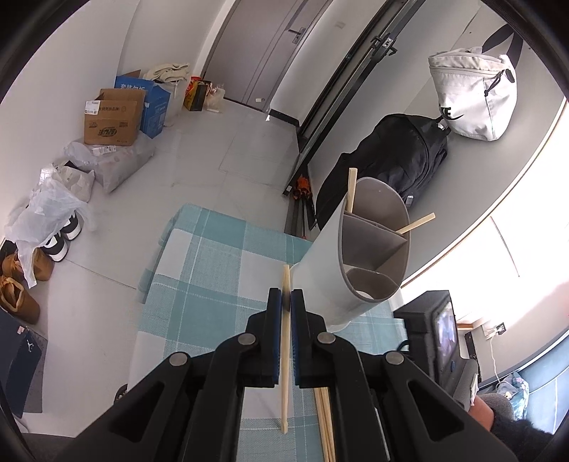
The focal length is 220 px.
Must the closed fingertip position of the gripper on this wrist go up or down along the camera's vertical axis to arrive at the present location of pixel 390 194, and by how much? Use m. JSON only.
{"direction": "up", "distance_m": 0.093}

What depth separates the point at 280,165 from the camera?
143.7cm

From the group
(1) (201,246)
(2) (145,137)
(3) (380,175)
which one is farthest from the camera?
(2) (145,137)

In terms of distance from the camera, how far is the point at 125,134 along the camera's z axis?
67.2cm

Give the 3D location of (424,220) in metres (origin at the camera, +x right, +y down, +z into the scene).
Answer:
(0.171, -0.027, 0.226)

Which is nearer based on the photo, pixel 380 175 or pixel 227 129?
pixel 380 175

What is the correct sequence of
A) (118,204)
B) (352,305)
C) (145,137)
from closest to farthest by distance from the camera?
(352,305) → (118,204) → (145,137)

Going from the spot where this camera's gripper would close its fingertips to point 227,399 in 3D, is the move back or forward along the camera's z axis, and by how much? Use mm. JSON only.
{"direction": "back", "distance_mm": 82}

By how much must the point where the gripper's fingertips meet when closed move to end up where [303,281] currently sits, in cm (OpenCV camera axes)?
(2.3, 1.0, 12.0)

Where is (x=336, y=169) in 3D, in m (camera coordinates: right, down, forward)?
(0.177, -0.246, 0.698)

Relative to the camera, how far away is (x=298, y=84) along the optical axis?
6.169ft

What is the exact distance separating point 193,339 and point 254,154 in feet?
4.541

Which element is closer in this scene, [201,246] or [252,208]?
[201,246]

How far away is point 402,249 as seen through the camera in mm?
244

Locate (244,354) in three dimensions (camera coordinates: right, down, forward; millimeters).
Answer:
(-14, 39, 69)

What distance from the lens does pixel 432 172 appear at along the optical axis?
437 millimetres

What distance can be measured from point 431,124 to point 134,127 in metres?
1.087

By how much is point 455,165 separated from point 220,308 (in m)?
0.602

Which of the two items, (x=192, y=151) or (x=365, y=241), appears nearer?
(x=365, y=241)

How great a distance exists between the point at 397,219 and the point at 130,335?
68.2 centimetres

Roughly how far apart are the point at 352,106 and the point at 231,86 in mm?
1564

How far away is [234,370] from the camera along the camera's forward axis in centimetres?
6.0

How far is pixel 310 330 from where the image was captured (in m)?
0.082

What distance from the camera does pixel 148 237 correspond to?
2.235ft

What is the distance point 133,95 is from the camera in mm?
631

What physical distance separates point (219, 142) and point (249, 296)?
4.328 feet

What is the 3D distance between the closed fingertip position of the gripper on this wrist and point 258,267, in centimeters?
17.5
